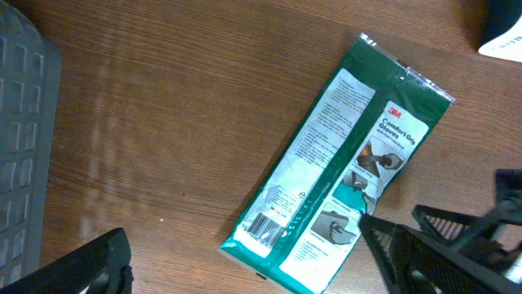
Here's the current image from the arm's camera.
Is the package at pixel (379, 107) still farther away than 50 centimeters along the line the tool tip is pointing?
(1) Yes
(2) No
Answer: 2
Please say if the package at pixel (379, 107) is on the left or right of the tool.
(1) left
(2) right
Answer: 2
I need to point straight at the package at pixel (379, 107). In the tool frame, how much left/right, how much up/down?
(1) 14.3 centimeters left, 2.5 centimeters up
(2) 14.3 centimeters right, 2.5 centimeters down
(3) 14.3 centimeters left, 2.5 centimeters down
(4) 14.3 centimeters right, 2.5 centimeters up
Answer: 2
